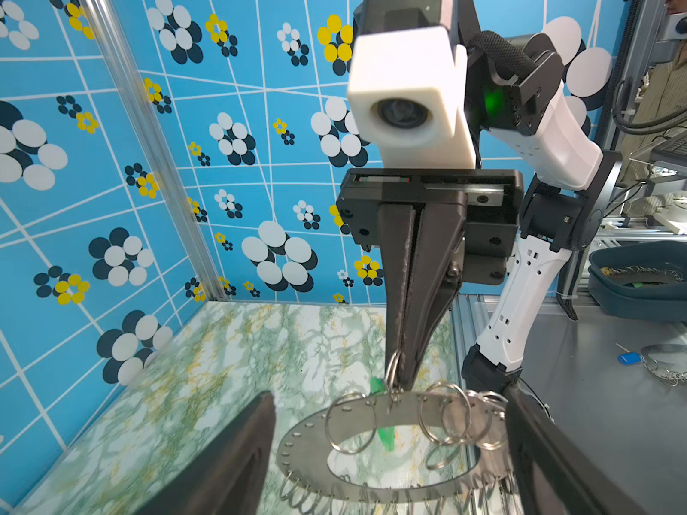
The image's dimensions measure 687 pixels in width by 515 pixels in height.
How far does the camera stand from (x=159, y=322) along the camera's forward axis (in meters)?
0.806

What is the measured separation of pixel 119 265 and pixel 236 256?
0.868 feet

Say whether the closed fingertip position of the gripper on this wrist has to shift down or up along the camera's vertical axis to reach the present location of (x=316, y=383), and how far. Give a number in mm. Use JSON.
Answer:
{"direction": "down", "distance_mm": 205}

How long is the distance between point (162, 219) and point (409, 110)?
0.855 meters

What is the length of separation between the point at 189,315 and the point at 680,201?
1644 mm

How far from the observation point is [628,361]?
546mm

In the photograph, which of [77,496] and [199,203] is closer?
[77,496]

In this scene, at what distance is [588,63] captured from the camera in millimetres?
476

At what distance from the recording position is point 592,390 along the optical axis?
52.2 centimetres

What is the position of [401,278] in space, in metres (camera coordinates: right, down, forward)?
(0.029, 0.009, 0.135)

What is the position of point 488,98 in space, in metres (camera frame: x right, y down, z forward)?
(0.113, -0.116, 0.204)

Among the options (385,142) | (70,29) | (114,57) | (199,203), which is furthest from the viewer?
(199,203)

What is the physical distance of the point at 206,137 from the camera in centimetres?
73.6

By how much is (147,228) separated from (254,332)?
0.347m

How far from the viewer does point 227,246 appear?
2.932 feet

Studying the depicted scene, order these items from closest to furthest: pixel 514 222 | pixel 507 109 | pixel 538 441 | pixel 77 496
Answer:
1. pixel 538 441
2. pixel 514 222
3. pixel 507 109
4. pixel 77 496

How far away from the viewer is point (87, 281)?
650 mm

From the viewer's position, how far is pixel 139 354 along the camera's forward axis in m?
0.763

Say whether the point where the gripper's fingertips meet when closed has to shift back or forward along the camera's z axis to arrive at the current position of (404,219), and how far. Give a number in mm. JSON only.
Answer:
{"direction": "forward", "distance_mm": 47}

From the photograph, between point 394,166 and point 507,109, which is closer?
point 394,166

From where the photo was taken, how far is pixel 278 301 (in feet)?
3.151

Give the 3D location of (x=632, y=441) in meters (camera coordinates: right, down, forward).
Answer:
(0.497, 0.298, 0.443)

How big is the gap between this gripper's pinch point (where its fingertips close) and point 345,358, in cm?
61.6

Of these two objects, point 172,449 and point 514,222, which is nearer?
point 514,222

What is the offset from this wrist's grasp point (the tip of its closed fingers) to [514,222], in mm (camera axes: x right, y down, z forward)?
(79, -63, 47)

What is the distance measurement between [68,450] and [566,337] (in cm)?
103.6

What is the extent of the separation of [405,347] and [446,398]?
2.5 cm
